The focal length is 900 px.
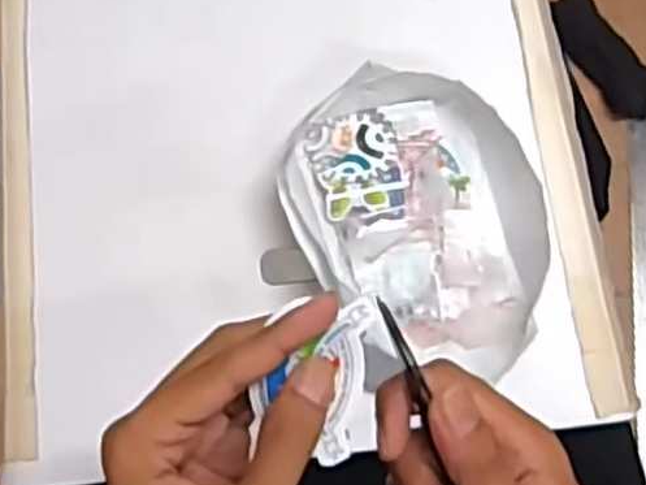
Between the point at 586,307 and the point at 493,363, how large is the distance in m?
0.079

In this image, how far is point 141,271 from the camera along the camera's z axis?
601 millimetres

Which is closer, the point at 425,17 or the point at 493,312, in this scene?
the point at 493,312

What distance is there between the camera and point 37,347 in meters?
0.586

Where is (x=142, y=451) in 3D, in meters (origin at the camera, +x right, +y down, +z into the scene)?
(-0.065, 0.074, 0.330)

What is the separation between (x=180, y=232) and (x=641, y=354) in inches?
15.57

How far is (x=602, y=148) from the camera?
0.793 metres

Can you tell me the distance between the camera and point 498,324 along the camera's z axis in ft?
1.891

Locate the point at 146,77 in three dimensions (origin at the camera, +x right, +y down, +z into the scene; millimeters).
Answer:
(-127, -118, 633)

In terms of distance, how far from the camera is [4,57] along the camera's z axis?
0.638 m

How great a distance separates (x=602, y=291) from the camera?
603mm

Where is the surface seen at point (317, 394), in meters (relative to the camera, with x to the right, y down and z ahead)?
(-0.002, 0.056, 0.340)

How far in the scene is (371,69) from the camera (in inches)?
22.56

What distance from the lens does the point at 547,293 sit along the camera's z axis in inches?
23.63

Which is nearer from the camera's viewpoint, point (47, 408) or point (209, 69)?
point (47, 408)

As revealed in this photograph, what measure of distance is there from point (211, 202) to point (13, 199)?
13.5 centimetres

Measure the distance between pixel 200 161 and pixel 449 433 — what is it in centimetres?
33.4

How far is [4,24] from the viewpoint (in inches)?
25.39

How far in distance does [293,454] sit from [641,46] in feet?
2.083

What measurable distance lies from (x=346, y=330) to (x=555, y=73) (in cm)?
36.6
